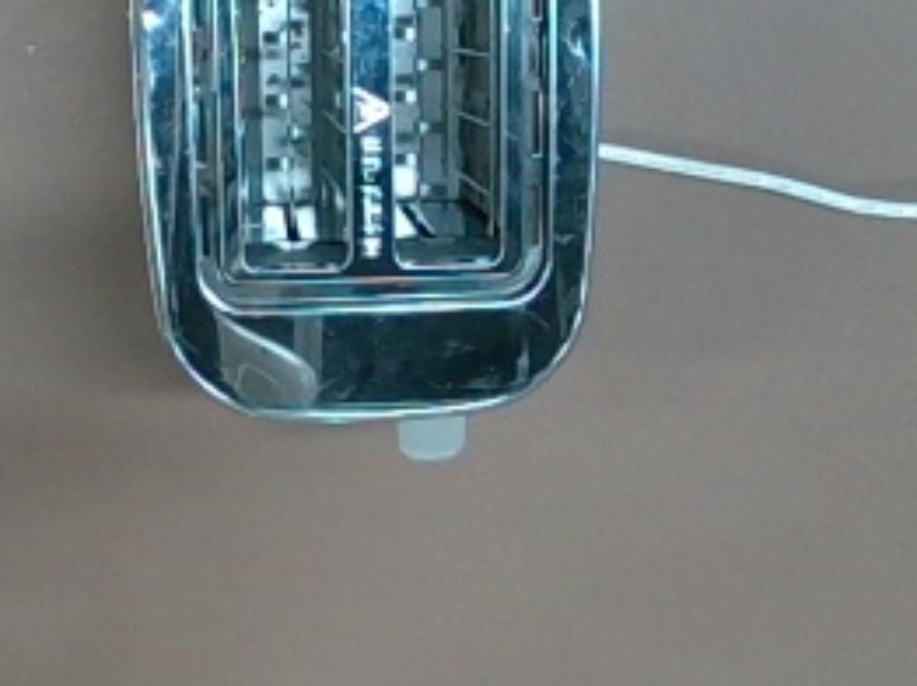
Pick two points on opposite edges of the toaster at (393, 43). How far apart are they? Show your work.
Physical span ≈ 15.4 cm
Endpoints: (134, 43), (596, 43)
Span in pixels = 596 − 134 = 462 px
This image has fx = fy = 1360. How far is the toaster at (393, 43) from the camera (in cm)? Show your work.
Distance = focal length × physical span / span in pixels = 1360 × 15.4 / 462 = 45.3 cm
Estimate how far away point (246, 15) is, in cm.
48.3
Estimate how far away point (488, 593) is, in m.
0.675
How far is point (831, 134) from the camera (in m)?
0.637
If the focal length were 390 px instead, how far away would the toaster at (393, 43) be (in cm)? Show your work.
Distance = focal length × physical span / span in pixels = 390 × 15.4 / 462 = 13.0 cm
